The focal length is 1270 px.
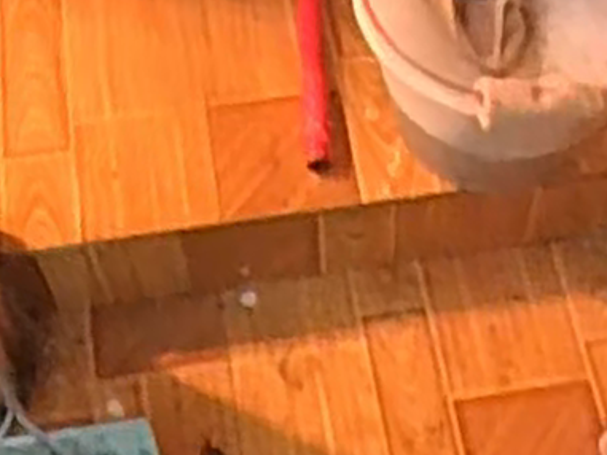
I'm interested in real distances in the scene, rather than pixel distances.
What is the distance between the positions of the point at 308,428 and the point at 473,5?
0.471 meters

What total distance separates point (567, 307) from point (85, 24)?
62.7 centimetres

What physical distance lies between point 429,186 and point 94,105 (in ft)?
1.229

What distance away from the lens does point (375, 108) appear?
1.370 metres

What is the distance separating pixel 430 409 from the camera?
1.358m

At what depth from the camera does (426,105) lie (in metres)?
1.144

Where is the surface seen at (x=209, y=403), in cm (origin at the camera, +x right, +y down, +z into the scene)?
(-10.1, 18.8, 136.8)

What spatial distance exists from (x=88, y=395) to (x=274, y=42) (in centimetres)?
44.0

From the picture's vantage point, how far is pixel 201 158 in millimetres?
1345

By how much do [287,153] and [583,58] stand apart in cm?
31.6

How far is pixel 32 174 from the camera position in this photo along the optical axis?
1.350 m

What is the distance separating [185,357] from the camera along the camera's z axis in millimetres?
1404

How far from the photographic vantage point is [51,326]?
1.375 meters

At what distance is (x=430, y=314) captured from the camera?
4.636 feet

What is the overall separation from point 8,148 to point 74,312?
0.627 ft

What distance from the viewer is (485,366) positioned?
4.513 feet

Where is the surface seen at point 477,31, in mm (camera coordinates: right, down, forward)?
(175, -199, 1286)

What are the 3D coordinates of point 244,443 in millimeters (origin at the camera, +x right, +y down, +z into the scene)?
(-62, 226, 1342)
